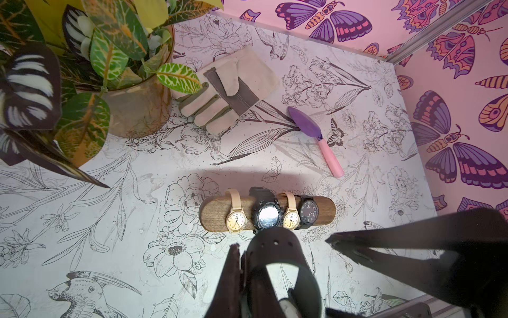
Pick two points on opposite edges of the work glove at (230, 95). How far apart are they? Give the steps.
Real size ≈ 13.4 cm
Opposite edges: (206, 66), (244, 113)
Size in the image = sqrt((244 - 206)^2 + (113 - 66)^2) = 60 px
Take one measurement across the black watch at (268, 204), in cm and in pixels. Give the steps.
Real size ≈ 4.2 cm
Opposite edges: (252, 209), (278, 202)
Size in the image = sqrt((278 - 252)^2 + (209 - 202)^2) = 27 px
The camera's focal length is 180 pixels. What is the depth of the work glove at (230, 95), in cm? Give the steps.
Distance from the camera = focal length * real size / size in the image = 180 * 13.4 / 60 = 40.2 cm
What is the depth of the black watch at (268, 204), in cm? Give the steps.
Distance from the camera = focal length * real size / size in the image = 180 * 4.2 / 27 = 28.0 cm
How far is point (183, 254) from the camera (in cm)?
31.8
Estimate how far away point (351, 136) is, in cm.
52.9
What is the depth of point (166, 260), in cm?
30.7
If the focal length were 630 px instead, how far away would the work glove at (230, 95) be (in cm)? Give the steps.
Distance from the camera = focal length * real size / size in the image = 630 * 13.4 / 60 = 140.7 cm
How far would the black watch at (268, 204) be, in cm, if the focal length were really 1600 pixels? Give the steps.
Distance from the camera = focal length * real size / size in the image = 1600 * 4.2 / 27 = 248.9 cm
